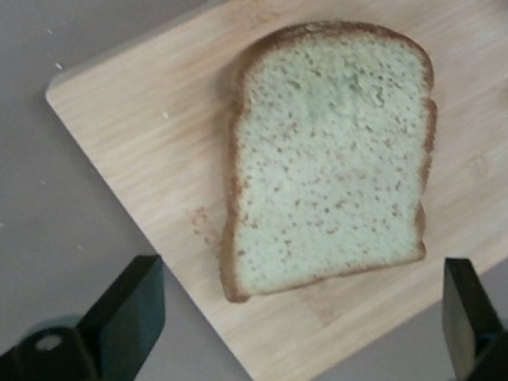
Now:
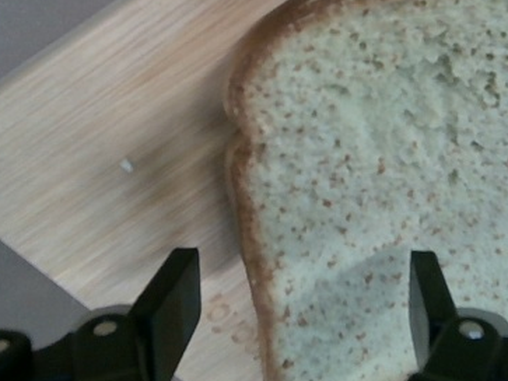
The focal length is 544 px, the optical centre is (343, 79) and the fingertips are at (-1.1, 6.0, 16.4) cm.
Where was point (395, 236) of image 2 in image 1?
[316, 177]
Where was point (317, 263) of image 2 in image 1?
[269, 187]
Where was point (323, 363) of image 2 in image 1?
[263, 256]
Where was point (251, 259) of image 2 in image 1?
[230, 178]
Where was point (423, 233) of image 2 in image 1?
[333, 178]
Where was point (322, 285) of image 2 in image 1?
[270, 202]
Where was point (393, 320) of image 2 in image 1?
[309, 234]
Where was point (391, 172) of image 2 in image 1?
[317, 137]
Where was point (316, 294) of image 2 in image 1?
[265, 208]
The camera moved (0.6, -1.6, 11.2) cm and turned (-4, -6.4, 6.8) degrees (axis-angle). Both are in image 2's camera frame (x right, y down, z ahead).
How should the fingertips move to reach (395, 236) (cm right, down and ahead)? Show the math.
Match in image 1: (316, 177)
Lens distortion: small
Corrected for the turn = (316, 177) rotated by (4, 6.4, -6.8) degrees = (386, 137)
Shift in y = 137 − 236 = -99 px
Pixels from centre = 137 − 79 = 58 px
Depth = (focal length × move down − pixels from centre × move ahead) / shift = (544 × (-1.6) − 58 × 11.2) / (-99) = (-870.4 − 649.6) / (-99) = -1520 / (-99) = 15.4 cm
Right of the camera = (x − centre x) × depth / focal length = (395 − 343) × 15.4 / 544 = 1.5 cm
Down from the camera = (y − centre y) × depth / focal length = (236 − 79) × 15.4 / 544 = 4.4 cm
From the fingertips = (right, down, depth) − fingertips = (1.5, 4.4, 15.4) − (-1.1, 6.0, 16.4) = (2.6, -1.6, -1.0) cm
Between the fingers? maybe
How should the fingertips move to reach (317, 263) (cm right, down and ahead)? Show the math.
Match in image 1: (269, 187)
Lens distortion: small
Corrected for the turn = (269, 187) rotated by (4, 6.4, -6.8) degrees = (341, 152)
Shift in y = 152 − 263 = -111 px
Pixels from centre = 152 − 79 = 73 px
Depth = (focal length × move down − pixels from centre × move ahead) / shift = (544 × (-1.6) − 73 × 11.2) / (-111) = (-870.4 − 817.6) / (-111) = -1688 / (-111) = 15.2 cm
Right of the camera = (x − centre x) × depth / focal length = (317 − 343) × 15.2 / 544 = -0.7 cm
Down from the camera = (y − centre y) × depth / focal length = (263 − 79) × 15.2 / 544 = 5.1 cm
From the fingertips = (right, down, depth) − fingertips = (-0.7, 5.1, 15.2) − (-1.1, 6.0, 16.4) = (0.4, -0.9, -1.2) cm
Between the fingers? yes
